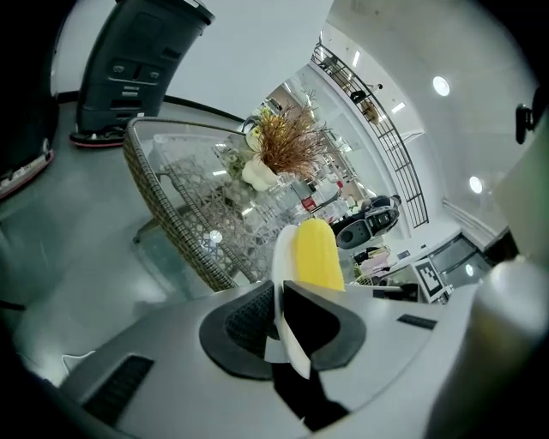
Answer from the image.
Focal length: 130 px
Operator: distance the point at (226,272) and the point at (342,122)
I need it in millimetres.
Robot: I get 5359 mm.
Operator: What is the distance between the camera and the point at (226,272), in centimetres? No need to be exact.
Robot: About 20 cm from the camera.
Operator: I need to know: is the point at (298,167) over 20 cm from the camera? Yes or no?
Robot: Yes
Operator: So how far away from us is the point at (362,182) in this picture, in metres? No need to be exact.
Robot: Its depth is about 4.53 m.
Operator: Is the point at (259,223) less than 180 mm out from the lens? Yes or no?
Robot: No
